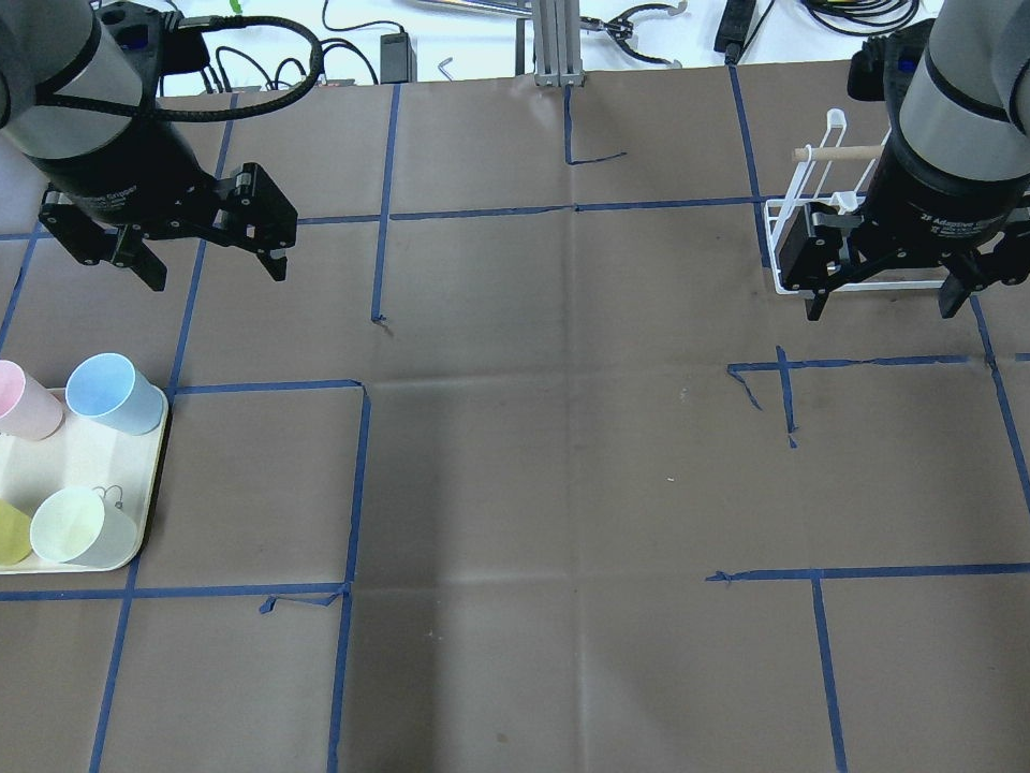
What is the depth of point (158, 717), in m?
0.75
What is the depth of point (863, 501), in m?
0.80
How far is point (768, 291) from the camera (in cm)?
91.5
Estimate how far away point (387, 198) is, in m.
1.01
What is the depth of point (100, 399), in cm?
85.8
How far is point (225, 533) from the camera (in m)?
0.83
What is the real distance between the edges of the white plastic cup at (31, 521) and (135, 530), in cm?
9.5
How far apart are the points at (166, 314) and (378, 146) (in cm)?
35.7
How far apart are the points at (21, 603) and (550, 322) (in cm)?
65.6
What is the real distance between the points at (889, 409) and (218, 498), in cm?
76.3
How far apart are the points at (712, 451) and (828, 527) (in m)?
0.14
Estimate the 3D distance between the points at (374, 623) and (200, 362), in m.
0.40
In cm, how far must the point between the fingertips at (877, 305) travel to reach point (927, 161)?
18.0
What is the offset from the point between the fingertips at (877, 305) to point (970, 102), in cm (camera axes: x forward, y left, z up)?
-20.4, 4.6, 6.8
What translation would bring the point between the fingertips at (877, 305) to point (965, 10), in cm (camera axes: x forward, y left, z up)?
-22.7, 6.1, 9.7
